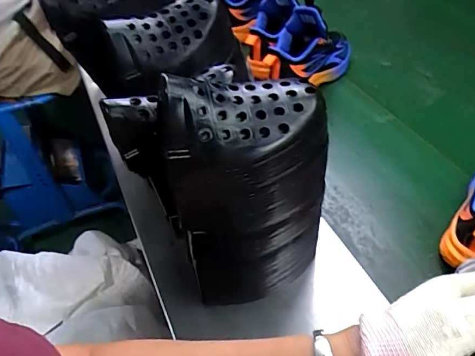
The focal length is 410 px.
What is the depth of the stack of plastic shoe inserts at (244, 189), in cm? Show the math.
Opposite edges: (244, 82), (244, 302)
Real size ≈ 23.0 cm
Size in pixels = 302 - 82 = 220 px
Depth = focal length * real size / size in pixels = 410 * 23.0 / 220 = 42.9 cm
